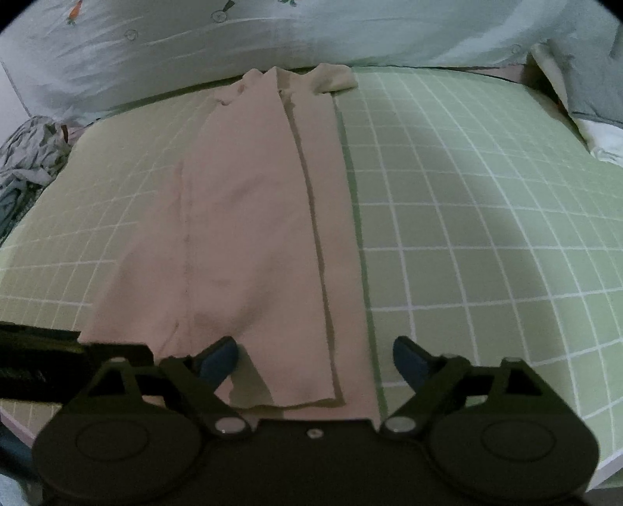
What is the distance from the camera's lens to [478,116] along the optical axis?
0.322m

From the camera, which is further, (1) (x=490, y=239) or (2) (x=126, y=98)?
(2) (x=126, y=98)

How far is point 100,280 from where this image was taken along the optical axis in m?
0.205

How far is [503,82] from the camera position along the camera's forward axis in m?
0.439

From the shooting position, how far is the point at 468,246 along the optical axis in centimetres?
19.3

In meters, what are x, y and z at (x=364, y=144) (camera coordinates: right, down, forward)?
(0.048, -0.131, 0.279)

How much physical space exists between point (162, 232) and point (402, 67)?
53.6cm

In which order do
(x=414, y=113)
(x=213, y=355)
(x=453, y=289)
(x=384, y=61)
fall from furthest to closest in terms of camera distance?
1. (x=384, y=61)
2. (x=414, y=113)
3. (x=453, y=289)
4. (x=213, y=355)

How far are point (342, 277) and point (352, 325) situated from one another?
0.109ft

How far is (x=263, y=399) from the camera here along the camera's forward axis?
0.449 ft

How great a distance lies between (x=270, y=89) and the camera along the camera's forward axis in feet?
1.011

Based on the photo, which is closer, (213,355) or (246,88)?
(213,355)

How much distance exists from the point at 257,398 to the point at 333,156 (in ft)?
0.696

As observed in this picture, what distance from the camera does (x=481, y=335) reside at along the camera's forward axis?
0.154 m

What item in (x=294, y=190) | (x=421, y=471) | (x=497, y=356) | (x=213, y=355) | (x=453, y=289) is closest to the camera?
(x=421, y=471)

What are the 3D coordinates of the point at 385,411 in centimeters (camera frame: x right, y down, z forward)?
(3.5, 7.4, 13.6)

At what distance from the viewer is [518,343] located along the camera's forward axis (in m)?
0.147

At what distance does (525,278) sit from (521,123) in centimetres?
31.7

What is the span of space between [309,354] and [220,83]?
560 mm

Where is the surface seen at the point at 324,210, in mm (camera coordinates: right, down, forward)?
(5, -45, 216)

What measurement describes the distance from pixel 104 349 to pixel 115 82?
2.108 feet

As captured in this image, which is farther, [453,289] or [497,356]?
[453,289]

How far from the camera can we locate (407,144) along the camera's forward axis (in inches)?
10.85
